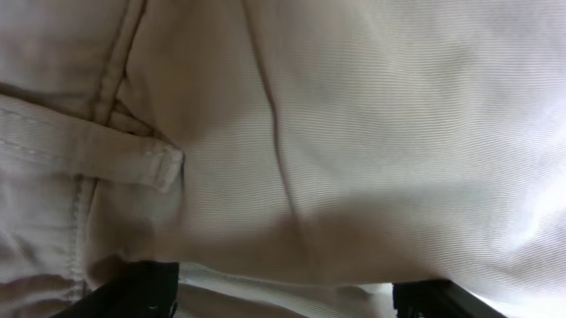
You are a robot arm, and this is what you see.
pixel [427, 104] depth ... 8 cm
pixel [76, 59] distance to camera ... 8 cm
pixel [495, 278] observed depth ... 9 cm
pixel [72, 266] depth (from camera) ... 10 cm
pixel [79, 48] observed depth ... 8 cm
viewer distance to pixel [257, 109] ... 8 cm
